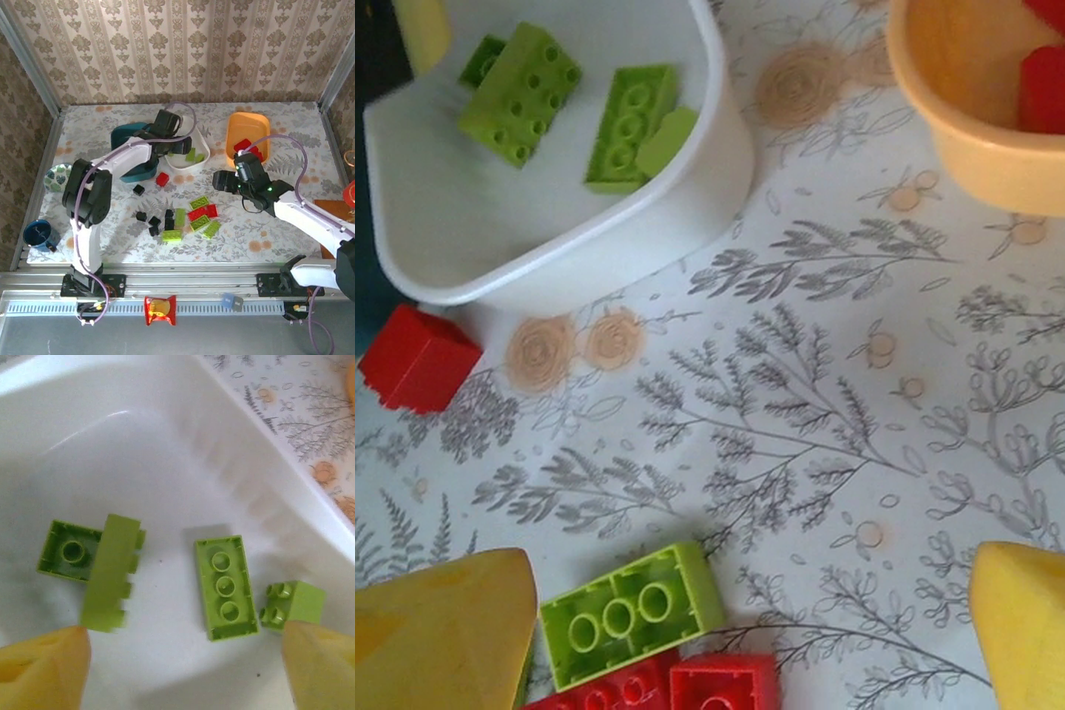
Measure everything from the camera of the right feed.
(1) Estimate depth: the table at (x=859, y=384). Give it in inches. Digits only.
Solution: 8.5
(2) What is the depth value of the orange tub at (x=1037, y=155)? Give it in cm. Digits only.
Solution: 14.5
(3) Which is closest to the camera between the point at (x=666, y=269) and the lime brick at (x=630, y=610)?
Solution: lime brick at (x=630, y=610)
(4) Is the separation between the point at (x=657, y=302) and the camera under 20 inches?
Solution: yes
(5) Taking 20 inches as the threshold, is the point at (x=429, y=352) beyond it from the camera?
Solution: no
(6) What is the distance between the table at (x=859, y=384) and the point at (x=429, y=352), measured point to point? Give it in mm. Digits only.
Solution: 195
